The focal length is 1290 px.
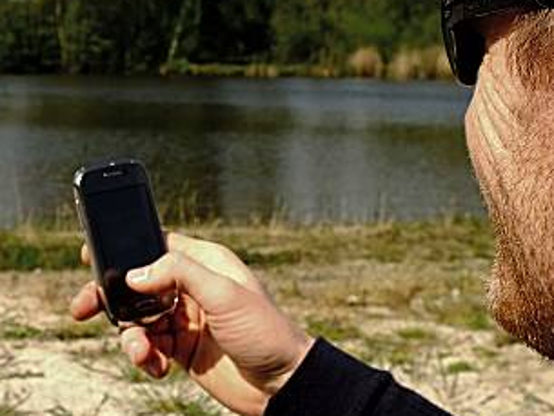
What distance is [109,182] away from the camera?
106 inches

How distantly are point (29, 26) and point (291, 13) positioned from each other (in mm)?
14138

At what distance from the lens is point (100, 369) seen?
5.46 metres

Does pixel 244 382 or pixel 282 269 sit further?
pixel 282 269

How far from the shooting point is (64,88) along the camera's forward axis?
53.0 metres

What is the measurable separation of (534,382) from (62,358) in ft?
6.74

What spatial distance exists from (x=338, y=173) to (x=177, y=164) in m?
3.18

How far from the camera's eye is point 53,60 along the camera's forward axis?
230 feet

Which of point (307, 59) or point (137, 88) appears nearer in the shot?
point (137, 88)

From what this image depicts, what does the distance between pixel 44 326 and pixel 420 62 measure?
189 feet

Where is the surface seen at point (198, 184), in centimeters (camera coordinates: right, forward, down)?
(-132, 2189, -40)

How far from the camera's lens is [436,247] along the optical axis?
10.4 meters

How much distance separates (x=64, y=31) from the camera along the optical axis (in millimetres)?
67780

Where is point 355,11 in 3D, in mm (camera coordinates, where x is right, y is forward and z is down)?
(4048, 68116, -10220)

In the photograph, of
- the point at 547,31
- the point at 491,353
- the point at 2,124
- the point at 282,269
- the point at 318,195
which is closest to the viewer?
the point at 547,31

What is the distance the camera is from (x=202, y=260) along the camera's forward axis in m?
2.46

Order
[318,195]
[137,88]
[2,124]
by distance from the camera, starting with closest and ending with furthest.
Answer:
[318,195]
[2,124]
[137,88]

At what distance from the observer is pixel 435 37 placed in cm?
6375

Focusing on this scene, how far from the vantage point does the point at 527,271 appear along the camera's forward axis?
1.30 metres

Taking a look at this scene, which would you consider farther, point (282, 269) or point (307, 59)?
point (307, 59)

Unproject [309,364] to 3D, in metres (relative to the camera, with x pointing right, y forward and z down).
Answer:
(0.05, 2.13, 0.26)

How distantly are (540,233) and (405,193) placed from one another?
1901cm

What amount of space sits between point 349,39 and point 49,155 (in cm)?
4375
